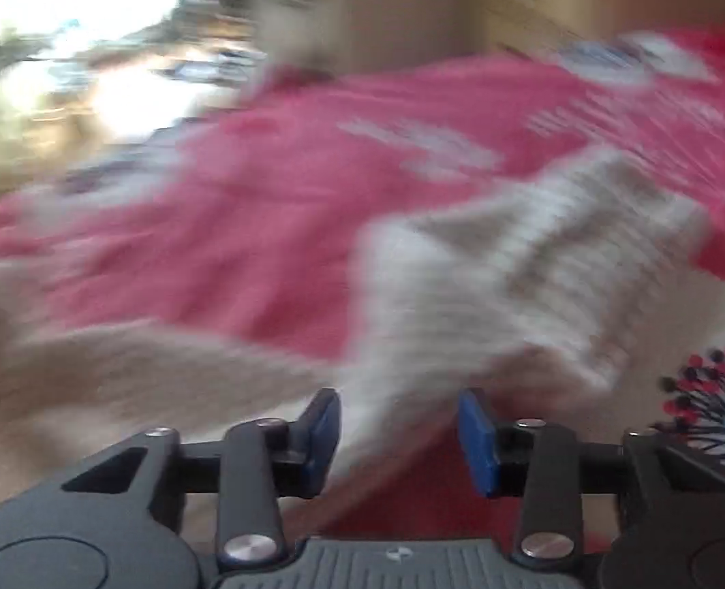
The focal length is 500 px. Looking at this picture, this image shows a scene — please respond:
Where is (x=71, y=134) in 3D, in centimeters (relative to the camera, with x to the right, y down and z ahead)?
(-126.2, -66.9, 183.4)

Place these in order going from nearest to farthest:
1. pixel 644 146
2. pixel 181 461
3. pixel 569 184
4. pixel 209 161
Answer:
pixel 181 461 → pixel 569 184 → pixel 644 146 → pixel 209 161

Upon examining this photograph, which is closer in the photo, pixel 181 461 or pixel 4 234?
pixel 181 461

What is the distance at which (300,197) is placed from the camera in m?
0.364

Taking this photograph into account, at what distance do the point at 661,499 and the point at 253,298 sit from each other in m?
0.266

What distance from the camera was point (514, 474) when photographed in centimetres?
8.6

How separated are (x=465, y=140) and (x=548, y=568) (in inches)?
14.46

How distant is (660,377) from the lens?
21.6 cm

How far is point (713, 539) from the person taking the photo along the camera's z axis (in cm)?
4.9

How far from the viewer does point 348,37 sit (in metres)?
1.262

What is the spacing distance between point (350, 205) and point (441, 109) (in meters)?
0.146

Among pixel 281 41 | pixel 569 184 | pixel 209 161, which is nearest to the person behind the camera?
pixel 569 184

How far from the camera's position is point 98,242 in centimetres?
37.3

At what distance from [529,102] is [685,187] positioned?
165mm

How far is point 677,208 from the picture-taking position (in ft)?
0.878

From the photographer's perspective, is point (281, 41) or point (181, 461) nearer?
point (181, 461)

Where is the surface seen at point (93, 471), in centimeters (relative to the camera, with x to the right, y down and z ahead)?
(-4.5, 2.9, 7.2)

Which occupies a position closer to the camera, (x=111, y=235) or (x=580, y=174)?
(x=580, y=174)

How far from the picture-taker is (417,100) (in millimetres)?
437

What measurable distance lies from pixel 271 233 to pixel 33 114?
219.4 cm

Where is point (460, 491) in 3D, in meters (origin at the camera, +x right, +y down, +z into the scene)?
(0.039, 0.081, 0.194)

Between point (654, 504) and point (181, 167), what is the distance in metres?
0.445

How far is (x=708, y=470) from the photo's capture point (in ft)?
0.214
